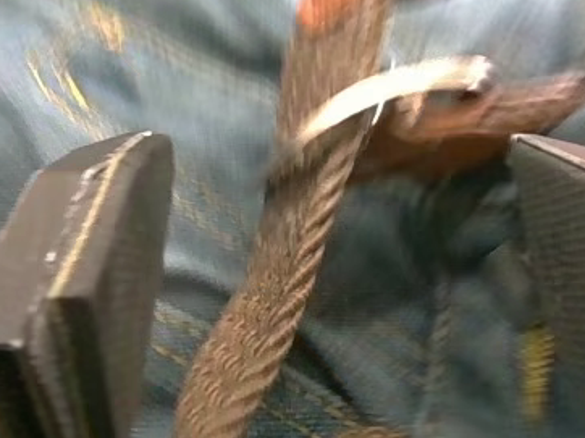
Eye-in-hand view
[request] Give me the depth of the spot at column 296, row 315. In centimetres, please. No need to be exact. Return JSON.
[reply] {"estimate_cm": 11}
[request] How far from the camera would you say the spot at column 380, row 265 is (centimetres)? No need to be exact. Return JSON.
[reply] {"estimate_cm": 15}
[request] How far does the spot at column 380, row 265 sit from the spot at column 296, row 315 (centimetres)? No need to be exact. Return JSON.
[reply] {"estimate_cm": 5}
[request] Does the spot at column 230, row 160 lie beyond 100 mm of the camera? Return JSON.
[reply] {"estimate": true}
